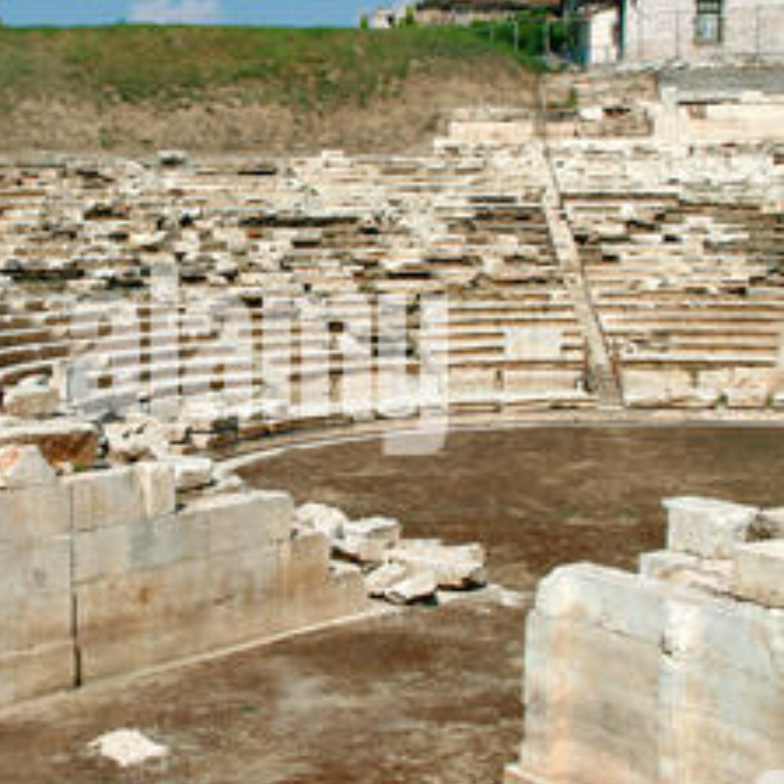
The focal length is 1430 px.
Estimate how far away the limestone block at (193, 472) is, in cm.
928.1
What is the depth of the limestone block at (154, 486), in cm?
841.4
